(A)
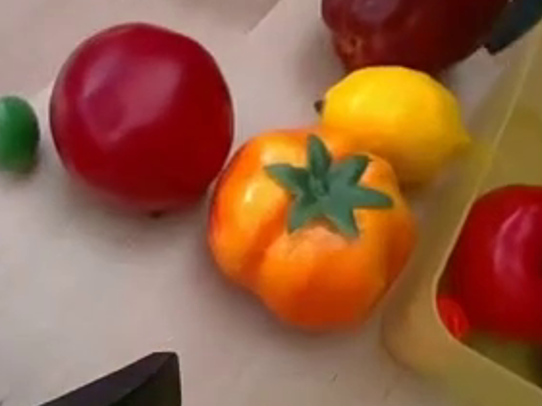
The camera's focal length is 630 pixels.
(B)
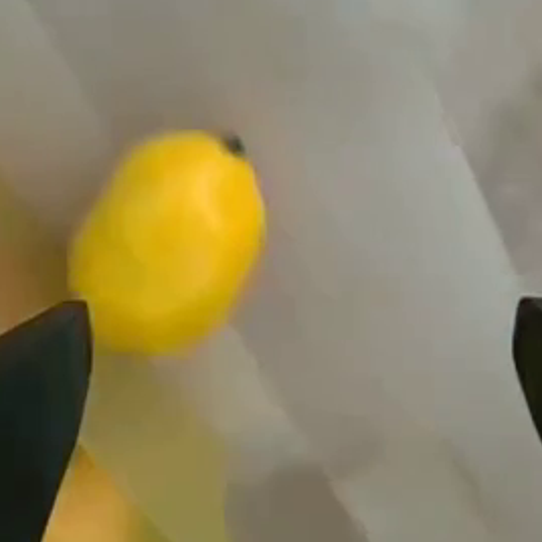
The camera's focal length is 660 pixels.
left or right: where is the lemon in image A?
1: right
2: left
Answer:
1: right
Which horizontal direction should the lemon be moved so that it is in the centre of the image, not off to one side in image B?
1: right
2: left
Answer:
1: right
